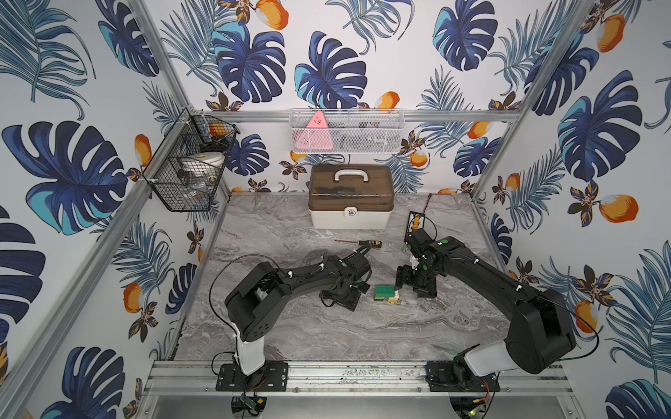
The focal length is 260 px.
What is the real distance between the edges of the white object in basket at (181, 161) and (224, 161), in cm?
12.2
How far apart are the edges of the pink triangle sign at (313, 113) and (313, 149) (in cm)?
12.2
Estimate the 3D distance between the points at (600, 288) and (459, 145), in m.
0.65
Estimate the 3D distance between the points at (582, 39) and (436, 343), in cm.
97.5
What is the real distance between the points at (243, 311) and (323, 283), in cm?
18.7
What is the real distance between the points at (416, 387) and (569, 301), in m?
0.51
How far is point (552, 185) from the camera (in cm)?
82.1
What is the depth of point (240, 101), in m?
0.93
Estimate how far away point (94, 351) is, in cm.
58.6
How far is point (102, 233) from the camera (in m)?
0.60
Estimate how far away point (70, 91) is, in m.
0.54
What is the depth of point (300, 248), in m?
1.05
